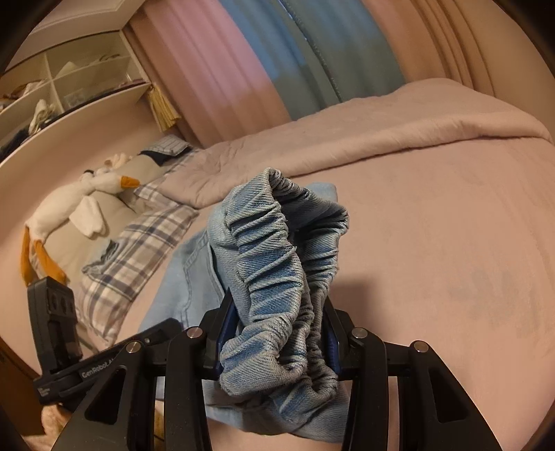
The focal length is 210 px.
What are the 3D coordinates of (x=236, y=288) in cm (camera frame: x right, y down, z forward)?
(-1.8, 2.2, 8.9)

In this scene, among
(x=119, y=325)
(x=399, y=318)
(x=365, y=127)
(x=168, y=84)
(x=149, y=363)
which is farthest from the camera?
(x=168, y=84)

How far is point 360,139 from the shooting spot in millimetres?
540

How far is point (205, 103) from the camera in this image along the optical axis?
49.05 inches

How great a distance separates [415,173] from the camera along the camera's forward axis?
403mm

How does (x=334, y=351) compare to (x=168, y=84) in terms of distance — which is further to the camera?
(x=168, y=84)

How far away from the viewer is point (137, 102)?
3.766 ft

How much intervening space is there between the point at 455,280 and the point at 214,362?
0.281 metres

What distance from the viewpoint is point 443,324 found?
0.565 feet

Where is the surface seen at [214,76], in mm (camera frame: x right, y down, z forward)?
(-424, -1095, 1113)

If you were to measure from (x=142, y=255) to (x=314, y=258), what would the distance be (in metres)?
0.692

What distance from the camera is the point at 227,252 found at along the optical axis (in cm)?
9.4

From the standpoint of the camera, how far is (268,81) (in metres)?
1.112

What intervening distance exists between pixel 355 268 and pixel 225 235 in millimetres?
257

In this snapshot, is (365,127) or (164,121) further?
(164,121)

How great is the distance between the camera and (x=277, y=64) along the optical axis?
1.024 m

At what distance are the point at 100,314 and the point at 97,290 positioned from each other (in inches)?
2.79

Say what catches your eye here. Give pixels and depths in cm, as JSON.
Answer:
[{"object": "gathered elastic waistband", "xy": [278, 277], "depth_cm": 8.1}]
